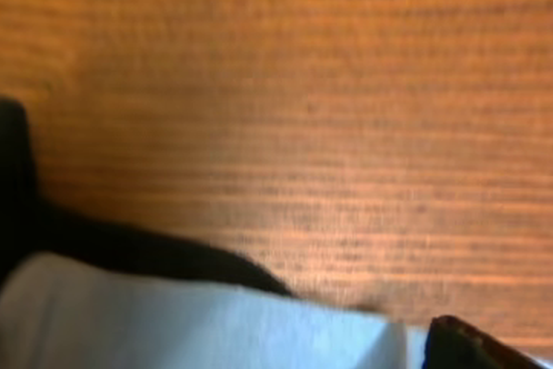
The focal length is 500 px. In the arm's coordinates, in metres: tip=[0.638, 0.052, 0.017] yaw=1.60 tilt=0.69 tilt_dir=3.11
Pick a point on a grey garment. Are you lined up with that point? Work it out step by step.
Grey garment: pixel (129, 354)
Going straight down, the gripper lands at: (202, 326)
Gap right in the image: about -0.016 m
Gap up in the image: about -0.006 m
Image right, in the arm's axes = (cos(yaw), sin(yaw)) = (cos(1.60), sin(1.60)) = (-0.029, 1.000)
Image up, in the arm's axes = (-sin(yaw), cos(yaw)) = (-1.000, -0.029)
Move = gap right * image right + gap up * image up = -0.016 * (-0.029, 1.000) + (-0.006) * (-1.000, -0.029) = (0.006, -0.016) m
Target = tip + move = (0.638, 0.052) + (0.006, -0.016) = (0.644, 0.036) m
Distance to move = sqrt(0.006^2 + (-0.016)^2) = 0.017 m
Lined up (within 0.02 m)? 0.017 < 0.02, so yes
